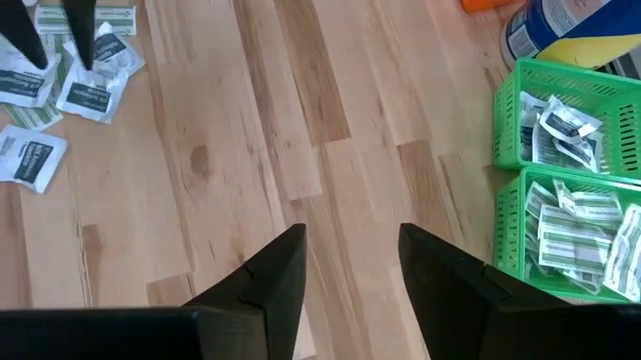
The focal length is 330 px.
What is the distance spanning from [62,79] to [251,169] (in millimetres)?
195

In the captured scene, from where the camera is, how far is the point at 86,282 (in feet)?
0.91

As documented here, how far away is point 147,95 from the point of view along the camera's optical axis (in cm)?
31.6

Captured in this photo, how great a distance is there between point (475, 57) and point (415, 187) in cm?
17.9

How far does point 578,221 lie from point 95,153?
0.46 metres

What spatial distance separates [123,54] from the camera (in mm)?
317

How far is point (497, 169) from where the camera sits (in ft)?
1.18

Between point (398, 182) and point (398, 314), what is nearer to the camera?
point (398, 314)

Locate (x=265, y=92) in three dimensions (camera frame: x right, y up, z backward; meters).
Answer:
(-0.062, 0.090, -0.335)

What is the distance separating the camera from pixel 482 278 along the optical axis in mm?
67

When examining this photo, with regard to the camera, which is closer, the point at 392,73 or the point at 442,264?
the point at 442,264

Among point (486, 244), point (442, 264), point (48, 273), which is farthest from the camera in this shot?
point (486, 244)

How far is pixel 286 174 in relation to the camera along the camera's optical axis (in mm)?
323

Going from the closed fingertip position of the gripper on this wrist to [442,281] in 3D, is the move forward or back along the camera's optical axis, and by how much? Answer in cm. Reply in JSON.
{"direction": "back", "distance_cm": 3.4}

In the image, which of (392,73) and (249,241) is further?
(392,73)

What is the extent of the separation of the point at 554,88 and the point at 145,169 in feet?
1.43

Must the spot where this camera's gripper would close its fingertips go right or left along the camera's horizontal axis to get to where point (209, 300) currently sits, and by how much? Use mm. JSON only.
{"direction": "left", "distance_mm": 32}

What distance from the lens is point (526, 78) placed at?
0.35 m

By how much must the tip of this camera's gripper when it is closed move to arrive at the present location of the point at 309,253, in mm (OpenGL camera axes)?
(-26, -53, -202)

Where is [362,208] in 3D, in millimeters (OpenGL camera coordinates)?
(36, -29, -327)

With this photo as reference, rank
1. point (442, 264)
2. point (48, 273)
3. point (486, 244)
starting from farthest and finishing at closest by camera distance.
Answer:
point (486, 244), point (48, 273), point (442, 264)

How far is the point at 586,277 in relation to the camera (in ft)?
0.97

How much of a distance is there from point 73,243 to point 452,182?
367 millimetres

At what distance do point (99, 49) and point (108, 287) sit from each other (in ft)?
0.74

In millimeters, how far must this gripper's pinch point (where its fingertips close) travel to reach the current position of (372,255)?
221

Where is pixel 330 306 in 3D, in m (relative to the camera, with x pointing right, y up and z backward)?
(0.004, -0.120, -0.305)

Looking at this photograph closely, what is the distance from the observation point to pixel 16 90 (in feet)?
0.96
